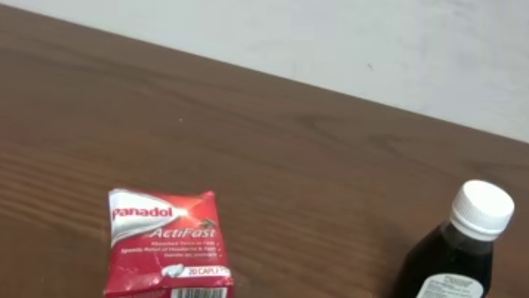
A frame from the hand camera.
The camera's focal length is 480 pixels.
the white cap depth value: 255mm
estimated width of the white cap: 30mm
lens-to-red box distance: 265mm
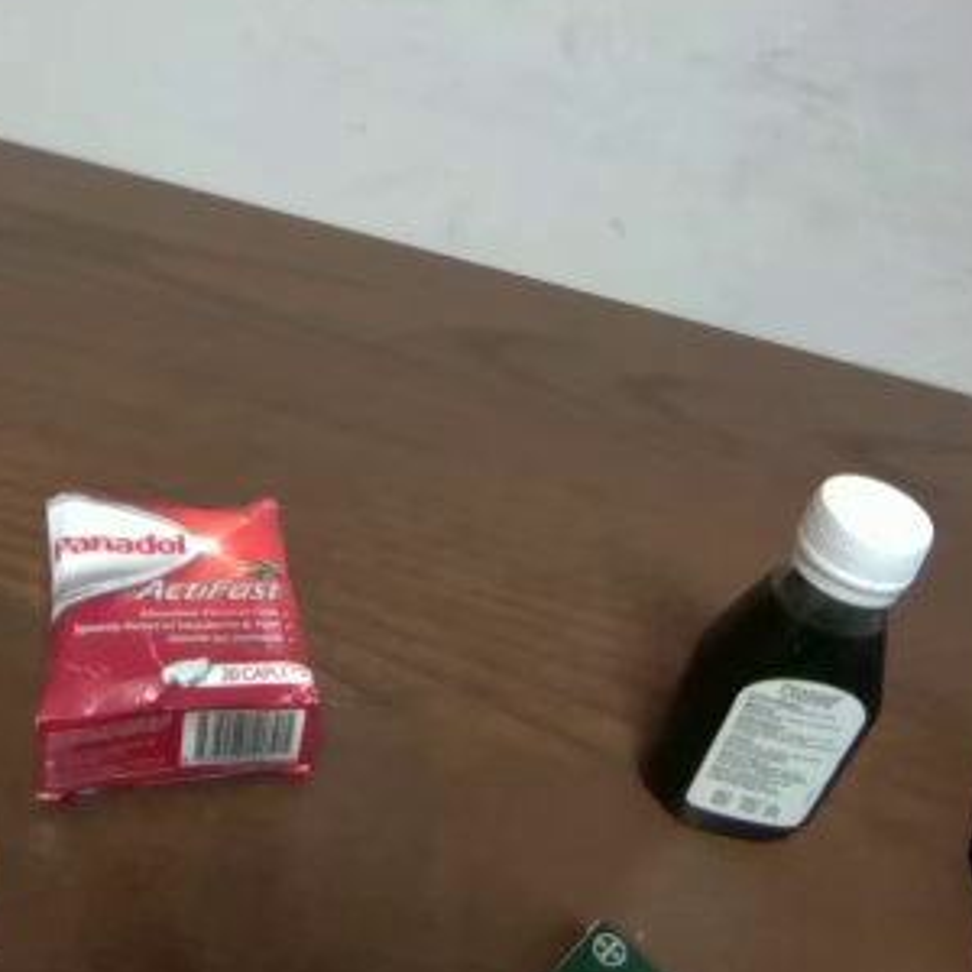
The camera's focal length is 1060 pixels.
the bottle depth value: 276mm
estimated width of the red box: 64mm
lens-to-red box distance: 265mm
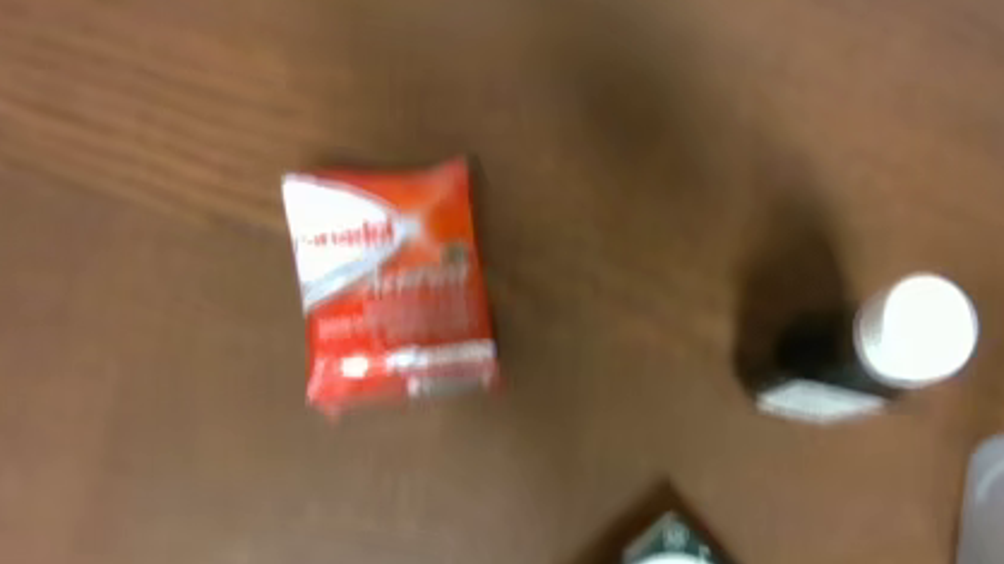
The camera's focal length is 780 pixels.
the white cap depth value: 237mm
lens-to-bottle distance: 252mm
